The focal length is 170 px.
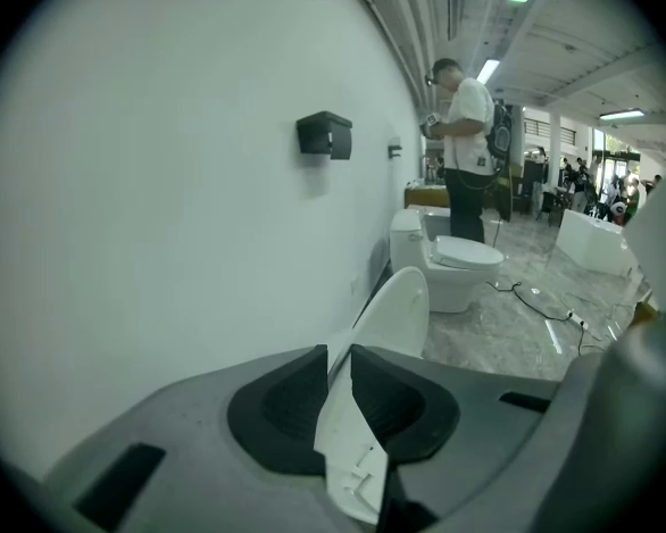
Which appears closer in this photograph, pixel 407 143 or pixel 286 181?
pixel 286 181

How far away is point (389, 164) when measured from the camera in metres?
1.288

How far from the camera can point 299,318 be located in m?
0.568

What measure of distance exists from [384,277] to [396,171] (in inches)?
42.17

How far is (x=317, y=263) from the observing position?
0.614 meters

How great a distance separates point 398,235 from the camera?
2.966 ft

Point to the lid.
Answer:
[358,438]

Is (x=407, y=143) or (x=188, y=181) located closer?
(x=188, y=181)

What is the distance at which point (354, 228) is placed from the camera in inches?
33.07

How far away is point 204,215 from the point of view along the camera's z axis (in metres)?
0.270

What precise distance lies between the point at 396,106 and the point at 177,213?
7.276ft

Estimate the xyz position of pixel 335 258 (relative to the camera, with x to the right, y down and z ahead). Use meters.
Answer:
(0.012, -0.034, 0.725)

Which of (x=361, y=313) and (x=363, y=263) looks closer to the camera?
(x=363, y=263)

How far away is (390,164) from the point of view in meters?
1.324

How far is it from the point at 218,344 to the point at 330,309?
0.486 meters

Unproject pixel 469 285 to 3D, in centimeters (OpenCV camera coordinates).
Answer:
(85.5, 12.6, 91.0)

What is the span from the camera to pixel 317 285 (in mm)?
635

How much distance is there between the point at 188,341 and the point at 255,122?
1.605ft
